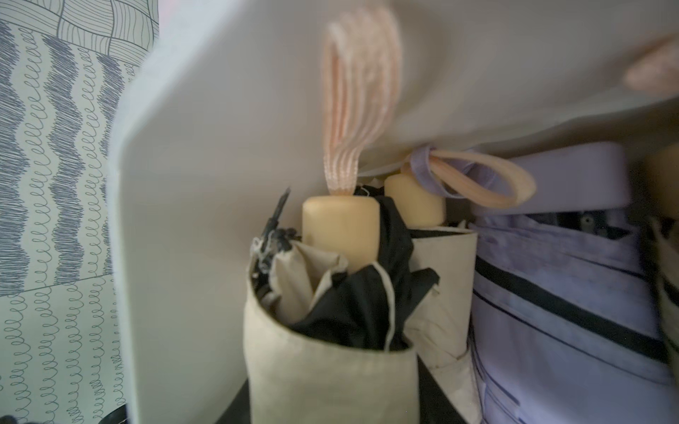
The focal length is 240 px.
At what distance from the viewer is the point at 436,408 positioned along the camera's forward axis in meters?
0.059

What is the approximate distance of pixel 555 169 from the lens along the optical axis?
0.092m

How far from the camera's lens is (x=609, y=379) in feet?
0.273

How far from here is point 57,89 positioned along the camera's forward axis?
362mm

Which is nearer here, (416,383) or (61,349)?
(416,383)

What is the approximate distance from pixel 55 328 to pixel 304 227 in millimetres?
562

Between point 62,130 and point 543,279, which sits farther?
point 62,130

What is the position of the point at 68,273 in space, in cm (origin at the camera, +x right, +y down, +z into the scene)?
(-43.8, 10.1, 38.7)

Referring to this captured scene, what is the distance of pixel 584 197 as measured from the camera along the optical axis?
3.52 inches

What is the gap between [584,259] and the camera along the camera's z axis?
91mm

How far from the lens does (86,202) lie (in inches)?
15.62

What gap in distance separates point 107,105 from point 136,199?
1.663ft

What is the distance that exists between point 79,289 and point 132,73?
0.363 m

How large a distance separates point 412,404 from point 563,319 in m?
0.076

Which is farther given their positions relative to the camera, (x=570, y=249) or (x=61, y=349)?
(x=61, y=349)

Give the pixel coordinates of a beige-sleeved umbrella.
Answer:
(331, 359)

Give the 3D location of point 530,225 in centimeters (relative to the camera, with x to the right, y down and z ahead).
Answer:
(8.4, 0.7, 10.2)

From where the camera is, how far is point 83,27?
1.238 feet
